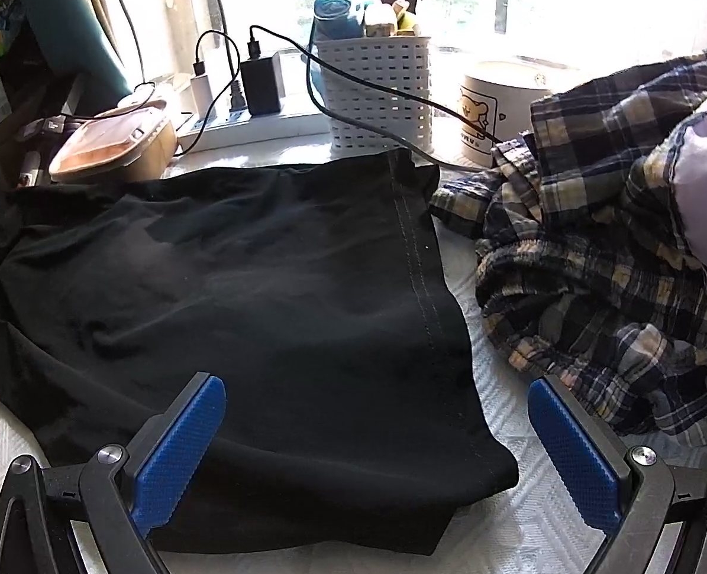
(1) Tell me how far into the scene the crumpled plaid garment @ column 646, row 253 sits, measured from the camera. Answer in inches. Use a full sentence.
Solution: The estimated depth of the crumpled plaid garment @ column 646, row 253 from the camera is 5.0 in.
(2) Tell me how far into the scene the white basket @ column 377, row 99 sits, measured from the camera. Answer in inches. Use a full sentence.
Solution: The estimated depth of the white basket @ column 377, row 99 from the camera is 10.2 in.
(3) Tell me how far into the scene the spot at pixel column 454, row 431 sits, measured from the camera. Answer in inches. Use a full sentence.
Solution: The estimated depth of the spot at pixel column 454, row 431 from the camera is 5.5 in.
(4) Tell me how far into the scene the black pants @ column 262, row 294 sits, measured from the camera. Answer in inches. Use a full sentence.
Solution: The estimated depth of the black pants @ column 262, row 294 from the camera is 7.6 in.
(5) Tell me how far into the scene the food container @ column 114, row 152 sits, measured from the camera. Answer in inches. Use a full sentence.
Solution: The estimated depth of the food container @ column 114, row 152 from the camera is 11.4 in.
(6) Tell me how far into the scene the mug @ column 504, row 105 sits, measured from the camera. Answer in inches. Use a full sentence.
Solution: The estimated depth of the mug @ column 504, row 105 from the camera is 9.3 in.
